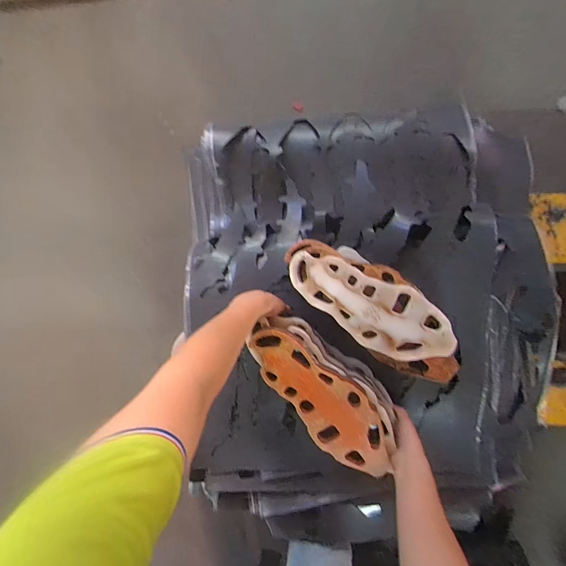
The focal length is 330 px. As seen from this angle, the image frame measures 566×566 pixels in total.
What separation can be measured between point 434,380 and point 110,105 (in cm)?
118.0

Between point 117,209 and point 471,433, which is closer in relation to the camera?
point 471,433

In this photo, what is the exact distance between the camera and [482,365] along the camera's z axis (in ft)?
1.92

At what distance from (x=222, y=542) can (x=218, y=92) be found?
1434 millimetres

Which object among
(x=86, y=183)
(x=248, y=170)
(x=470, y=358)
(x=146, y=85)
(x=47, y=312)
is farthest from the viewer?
(x=47, y=312)

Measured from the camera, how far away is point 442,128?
2.334 feet

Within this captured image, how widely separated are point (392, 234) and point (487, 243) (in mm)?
170

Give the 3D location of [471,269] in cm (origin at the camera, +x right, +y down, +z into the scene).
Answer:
(32.9, -2.3, 57.0)

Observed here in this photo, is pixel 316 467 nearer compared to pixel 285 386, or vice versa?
pixel 285 386

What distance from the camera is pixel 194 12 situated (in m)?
0.97

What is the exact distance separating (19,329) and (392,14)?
5.616 feet

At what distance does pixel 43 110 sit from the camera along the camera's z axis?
1074 millimetres

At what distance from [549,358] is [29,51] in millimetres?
1600

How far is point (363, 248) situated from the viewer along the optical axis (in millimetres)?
613

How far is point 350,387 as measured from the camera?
505 millimetres

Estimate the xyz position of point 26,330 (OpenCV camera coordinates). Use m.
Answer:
(-0.989, 0.183, 1.263)

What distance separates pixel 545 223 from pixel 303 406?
74.5cm

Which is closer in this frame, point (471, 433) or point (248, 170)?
point (471, 433)

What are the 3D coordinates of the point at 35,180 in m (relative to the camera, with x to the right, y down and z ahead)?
(-0.872, -0.362, 1.153)

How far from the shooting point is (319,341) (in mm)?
556

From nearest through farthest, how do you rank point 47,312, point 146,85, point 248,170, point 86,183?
point 248,170, point 146,85, point 86,183, point 47,312

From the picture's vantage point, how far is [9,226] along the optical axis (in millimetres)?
1209

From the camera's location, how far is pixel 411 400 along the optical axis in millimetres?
617
